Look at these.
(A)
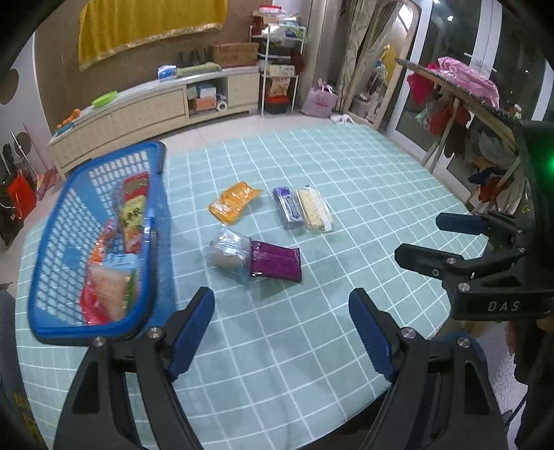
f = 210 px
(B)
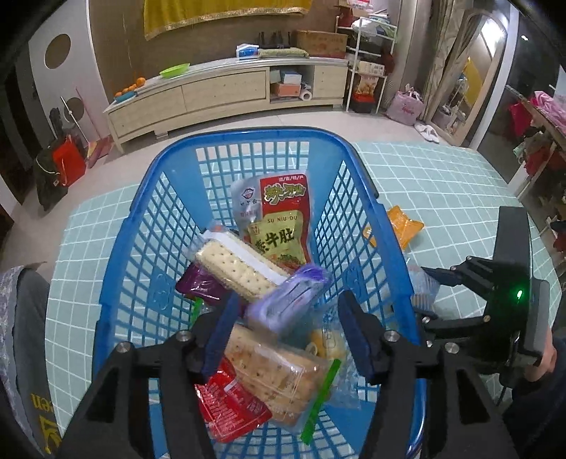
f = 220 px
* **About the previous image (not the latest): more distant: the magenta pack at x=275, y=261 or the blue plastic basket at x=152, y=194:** The magenta pack.
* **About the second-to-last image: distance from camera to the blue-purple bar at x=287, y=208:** 32.7 cm.
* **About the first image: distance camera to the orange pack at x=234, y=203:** 34.0 cm.
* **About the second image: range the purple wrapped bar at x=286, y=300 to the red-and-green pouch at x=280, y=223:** 8.4 cm.
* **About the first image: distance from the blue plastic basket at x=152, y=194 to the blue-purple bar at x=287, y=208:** 20.2 cm.
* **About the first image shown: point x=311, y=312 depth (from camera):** 25.1 cm.
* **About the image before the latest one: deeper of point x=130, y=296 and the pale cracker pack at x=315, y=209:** The pale cracker pack at x=315, y=209.
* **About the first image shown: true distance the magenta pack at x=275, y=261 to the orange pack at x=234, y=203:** 13.2 cm.
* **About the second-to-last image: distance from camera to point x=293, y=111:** 167.8 cm.
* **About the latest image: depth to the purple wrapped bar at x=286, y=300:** 13.9 cm.
